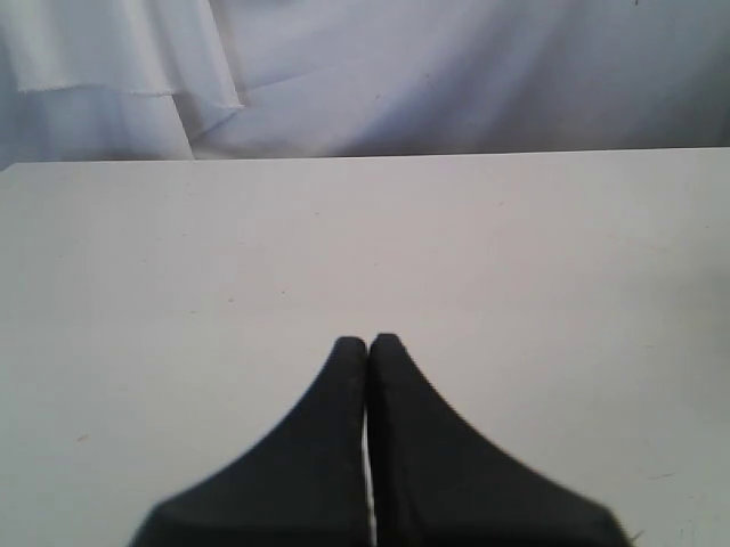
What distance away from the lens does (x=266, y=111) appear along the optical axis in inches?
33.00

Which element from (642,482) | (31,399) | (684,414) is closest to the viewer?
(642,482)

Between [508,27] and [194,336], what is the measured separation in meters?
0.591

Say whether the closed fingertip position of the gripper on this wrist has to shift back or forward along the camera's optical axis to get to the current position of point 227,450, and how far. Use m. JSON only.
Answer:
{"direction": "forward", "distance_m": 0.211}

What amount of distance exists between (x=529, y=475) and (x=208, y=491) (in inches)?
1.43

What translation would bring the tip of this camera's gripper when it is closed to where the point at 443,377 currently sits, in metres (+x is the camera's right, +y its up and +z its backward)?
(0.051, -0.053, -0.249)

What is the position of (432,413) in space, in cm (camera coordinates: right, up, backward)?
(1.0, -2.4, -8.3)

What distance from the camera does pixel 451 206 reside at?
0.573 m

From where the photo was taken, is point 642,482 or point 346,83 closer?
point 642,482

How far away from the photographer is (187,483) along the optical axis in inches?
12.34

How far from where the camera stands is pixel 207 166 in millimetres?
701

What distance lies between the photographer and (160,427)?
1.144ft

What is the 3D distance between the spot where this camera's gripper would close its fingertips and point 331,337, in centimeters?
29.3

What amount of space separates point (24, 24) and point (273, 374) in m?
0.624

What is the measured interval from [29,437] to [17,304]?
0.526 ft

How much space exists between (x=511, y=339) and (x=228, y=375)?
19.8cm

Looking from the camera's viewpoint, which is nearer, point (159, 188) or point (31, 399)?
point (31, 399)

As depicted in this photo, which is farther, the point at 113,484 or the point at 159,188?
the point at 159,188

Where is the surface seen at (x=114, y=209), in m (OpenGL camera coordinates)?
(-0.270, 0.043, -0.614)

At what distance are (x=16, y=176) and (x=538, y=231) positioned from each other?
630 mm

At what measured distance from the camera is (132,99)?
2.554 ft

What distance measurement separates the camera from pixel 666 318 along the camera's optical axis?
1.335 feet

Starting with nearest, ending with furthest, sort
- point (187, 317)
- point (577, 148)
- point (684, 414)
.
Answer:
point (684, 414) < point (187, 317) < point (577, 148)

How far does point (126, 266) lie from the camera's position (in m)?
0.512

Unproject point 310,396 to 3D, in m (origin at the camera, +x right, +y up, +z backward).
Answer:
(-0.008, -0.023, -0.089)

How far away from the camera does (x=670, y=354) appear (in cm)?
37.6

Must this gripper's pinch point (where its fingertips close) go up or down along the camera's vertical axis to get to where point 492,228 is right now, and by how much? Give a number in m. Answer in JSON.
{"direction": "up", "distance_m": 0.051}
